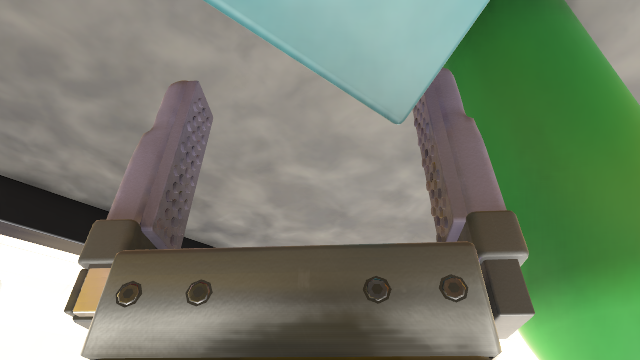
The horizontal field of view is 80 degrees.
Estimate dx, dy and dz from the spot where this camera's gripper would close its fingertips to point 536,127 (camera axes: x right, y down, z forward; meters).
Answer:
(0.085, 0.009, 0.016)

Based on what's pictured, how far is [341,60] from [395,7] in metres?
0.01

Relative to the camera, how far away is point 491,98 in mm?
165

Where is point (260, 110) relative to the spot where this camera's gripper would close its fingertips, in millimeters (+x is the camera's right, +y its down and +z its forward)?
(-38, -20, 142)

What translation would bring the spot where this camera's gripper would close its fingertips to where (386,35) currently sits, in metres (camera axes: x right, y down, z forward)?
(0.018, -0.002, -0.045)

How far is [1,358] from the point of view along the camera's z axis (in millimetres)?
3716

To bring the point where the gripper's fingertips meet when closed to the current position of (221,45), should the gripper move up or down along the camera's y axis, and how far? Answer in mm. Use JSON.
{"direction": "up", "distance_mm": 51}

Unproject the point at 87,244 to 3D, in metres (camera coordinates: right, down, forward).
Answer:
(-0.051, 0.014, 0.085)

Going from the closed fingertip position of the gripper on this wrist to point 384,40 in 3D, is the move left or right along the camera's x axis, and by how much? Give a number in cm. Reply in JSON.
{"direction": "right", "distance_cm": 1.8}

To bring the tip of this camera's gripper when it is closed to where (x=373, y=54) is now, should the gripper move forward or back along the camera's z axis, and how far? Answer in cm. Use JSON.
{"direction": "back", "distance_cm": 4.4}

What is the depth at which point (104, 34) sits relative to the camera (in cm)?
22.2

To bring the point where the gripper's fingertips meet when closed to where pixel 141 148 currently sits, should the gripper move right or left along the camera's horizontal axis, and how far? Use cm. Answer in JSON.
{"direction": "left", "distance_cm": 4.5}

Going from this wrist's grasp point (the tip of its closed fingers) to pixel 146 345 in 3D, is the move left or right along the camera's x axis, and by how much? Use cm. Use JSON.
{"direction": "left", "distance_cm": 2.5}

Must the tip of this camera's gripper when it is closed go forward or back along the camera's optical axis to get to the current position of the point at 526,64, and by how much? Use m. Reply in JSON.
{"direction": "forward", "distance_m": 0.033}

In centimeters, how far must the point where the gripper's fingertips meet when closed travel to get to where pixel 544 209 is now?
8.8

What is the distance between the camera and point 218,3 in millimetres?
69

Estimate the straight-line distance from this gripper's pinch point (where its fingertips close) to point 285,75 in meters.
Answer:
0.12

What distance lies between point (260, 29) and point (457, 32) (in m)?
0.04

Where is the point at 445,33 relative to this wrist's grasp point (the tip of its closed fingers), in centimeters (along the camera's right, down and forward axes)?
(3.2, -0.4, -4.1)

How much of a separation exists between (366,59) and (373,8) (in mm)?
10
